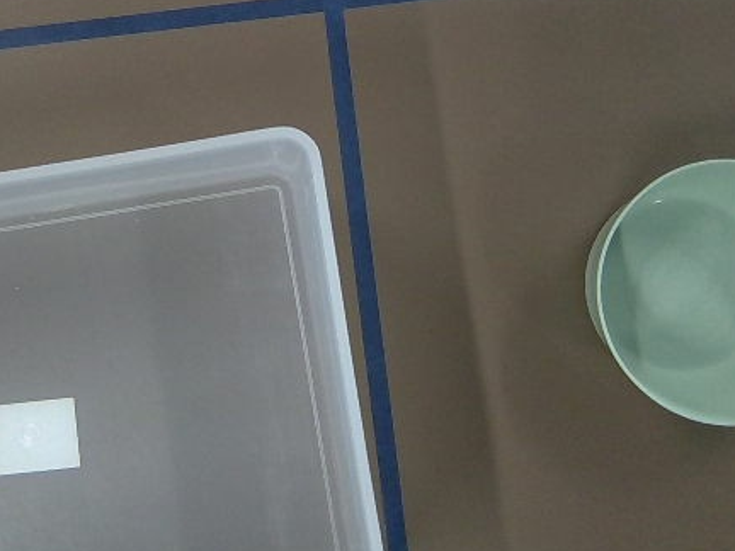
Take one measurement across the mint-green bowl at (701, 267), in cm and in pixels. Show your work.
Real size ≈ 12.1 cm
Opposite edges: (700, 164), (700, 420)
Size in pixels = 420 - 164 = 256 px
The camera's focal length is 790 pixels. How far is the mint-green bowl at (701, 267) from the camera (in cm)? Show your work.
Distance = focal length * real size / size in pixels = 790 * 12.1 / 256 = 37.3 cm
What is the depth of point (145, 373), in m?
0.40
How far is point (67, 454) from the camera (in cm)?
39.6
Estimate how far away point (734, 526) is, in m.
0.39
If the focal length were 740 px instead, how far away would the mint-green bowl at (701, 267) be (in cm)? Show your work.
Distance = focal length * real size / size in pixels = 740 * 12.1 / 256 = 35.0 cm
